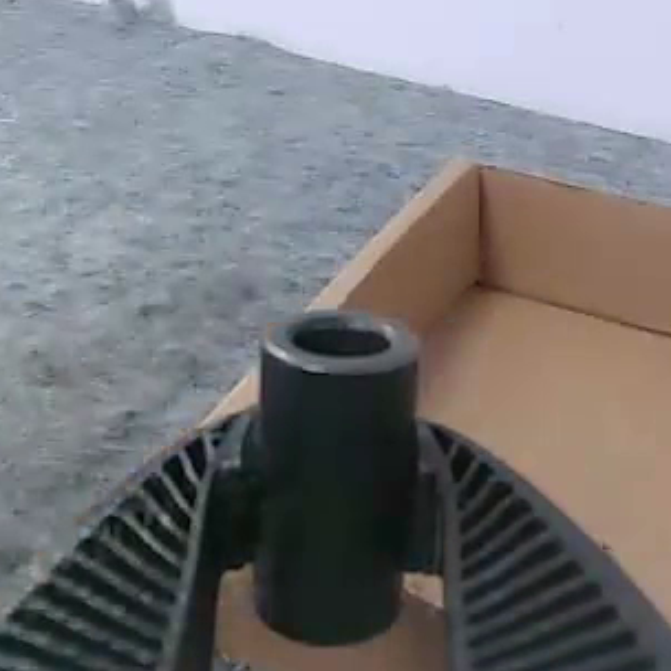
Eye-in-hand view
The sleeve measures 1.9 centimeters across.
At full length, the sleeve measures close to 4.1 centimeters.
